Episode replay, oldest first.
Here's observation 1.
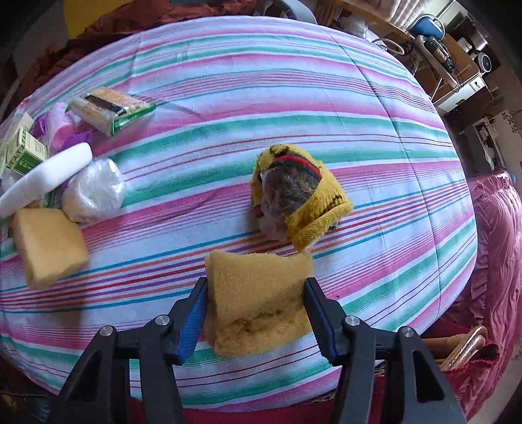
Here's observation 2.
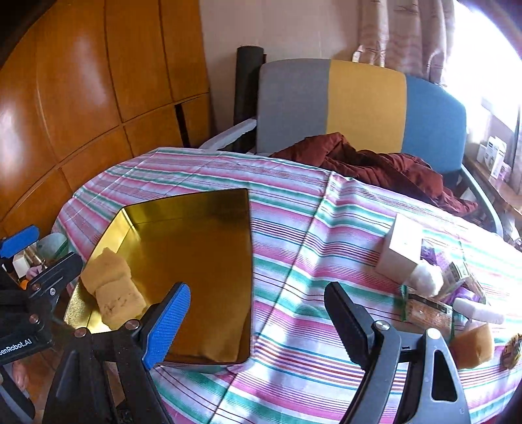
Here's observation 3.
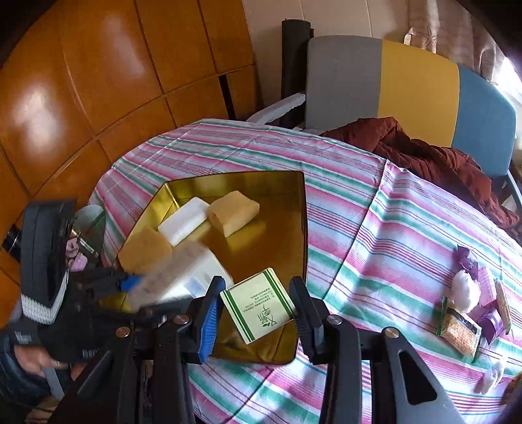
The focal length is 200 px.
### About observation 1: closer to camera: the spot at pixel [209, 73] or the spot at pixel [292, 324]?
the spot at pixel [292, 324]

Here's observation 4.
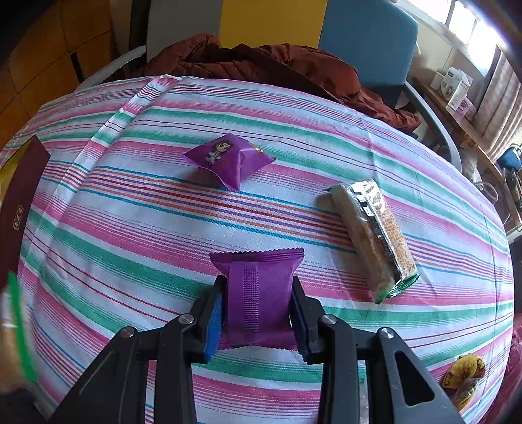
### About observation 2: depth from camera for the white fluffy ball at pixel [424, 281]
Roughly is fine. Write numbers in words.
one hundred ninety millimetres

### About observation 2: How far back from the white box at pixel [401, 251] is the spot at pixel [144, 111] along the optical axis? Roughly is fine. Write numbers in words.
six hundred seven millimetres

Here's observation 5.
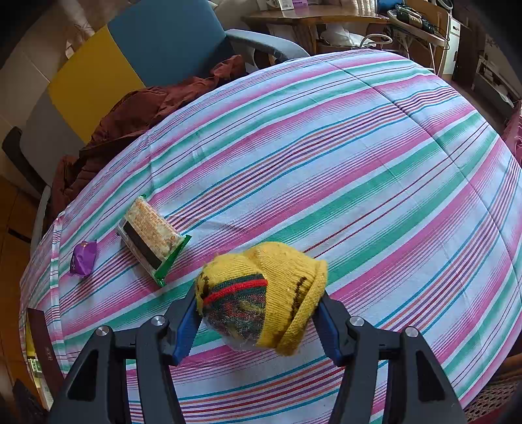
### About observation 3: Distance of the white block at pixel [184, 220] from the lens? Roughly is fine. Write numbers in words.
three hundred thirty-two millimetres

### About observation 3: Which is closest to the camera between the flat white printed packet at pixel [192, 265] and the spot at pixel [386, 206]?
the flat white printed packet at pixel [192, 265]

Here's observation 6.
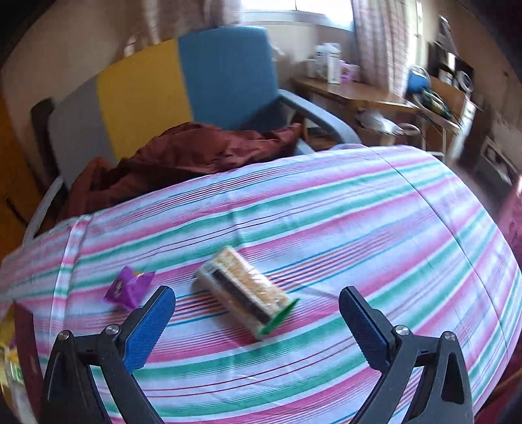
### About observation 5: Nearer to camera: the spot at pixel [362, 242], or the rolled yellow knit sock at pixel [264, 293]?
the rolled yellow knit sock at pixel [264, 293]

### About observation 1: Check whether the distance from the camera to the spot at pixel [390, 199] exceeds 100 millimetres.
yes

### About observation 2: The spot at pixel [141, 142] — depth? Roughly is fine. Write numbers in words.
eight hundred eighty-eight millimetres

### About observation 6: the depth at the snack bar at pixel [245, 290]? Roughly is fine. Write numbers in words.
one hundred eighty-nine millimetres

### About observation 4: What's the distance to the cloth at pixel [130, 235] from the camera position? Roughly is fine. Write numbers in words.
one hundred thirty-six millimetres

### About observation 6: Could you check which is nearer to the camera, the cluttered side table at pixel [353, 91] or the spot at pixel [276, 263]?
the spot at pixel [276, 263]

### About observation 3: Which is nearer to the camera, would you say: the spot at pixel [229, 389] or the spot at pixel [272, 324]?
the spot at pixel [272, 324]

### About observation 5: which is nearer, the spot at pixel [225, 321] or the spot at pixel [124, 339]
the spot at pixel [124, 339]

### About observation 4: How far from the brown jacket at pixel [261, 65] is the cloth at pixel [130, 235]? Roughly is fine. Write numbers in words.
three hundred seventy-six millimetres

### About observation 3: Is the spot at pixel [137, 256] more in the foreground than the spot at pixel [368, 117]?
yes

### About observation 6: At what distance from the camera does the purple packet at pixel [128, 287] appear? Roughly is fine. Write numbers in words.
one hundred eighty-five millimetres

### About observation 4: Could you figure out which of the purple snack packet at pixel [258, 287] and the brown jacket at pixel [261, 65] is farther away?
the brown jacket

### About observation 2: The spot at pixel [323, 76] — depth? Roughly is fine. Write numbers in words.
seven hundred thirteen millimetres

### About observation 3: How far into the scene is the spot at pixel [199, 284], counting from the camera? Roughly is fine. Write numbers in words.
one hundred sixty-three millimetres

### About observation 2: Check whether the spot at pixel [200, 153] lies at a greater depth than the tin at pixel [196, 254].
yes

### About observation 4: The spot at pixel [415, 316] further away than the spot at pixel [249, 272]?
yes

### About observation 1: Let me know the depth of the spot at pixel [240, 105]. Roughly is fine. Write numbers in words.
one hundred eighty-five millimetres

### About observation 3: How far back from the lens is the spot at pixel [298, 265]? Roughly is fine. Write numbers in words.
two hundred sixty-five millimetres

